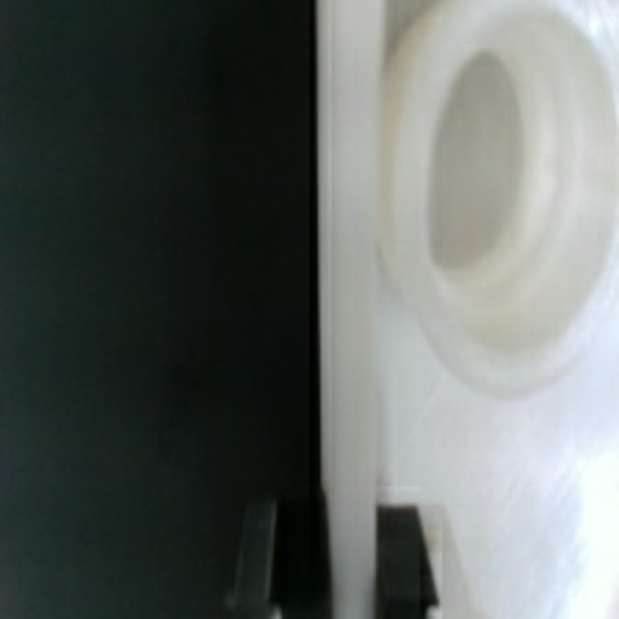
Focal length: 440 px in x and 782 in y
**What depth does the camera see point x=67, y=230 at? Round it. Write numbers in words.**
three inches

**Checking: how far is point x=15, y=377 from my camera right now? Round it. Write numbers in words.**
four inches

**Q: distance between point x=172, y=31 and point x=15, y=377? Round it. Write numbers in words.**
two inches

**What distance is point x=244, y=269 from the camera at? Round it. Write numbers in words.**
three inches

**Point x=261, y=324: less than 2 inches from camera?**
no

